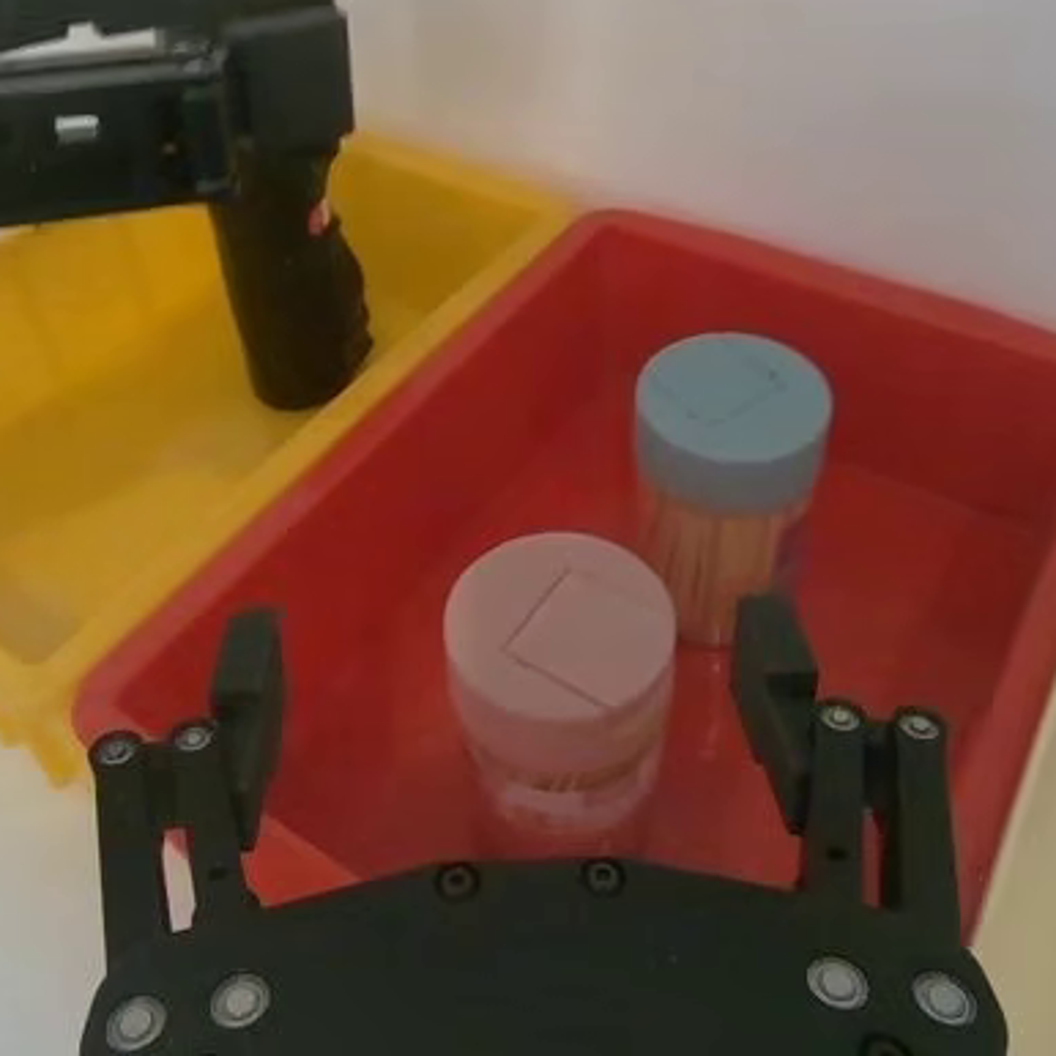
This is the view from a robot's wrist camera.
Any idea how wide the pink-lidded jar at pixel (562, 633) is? Roughly 4.6 cm
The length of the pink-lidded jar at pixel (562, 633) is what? Roughly 6.5 cm
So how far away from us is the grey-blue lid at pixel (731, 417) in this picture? Roughly 27.3 cm
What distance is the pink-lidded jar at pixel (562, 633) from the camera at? Roughly 22.8 cm
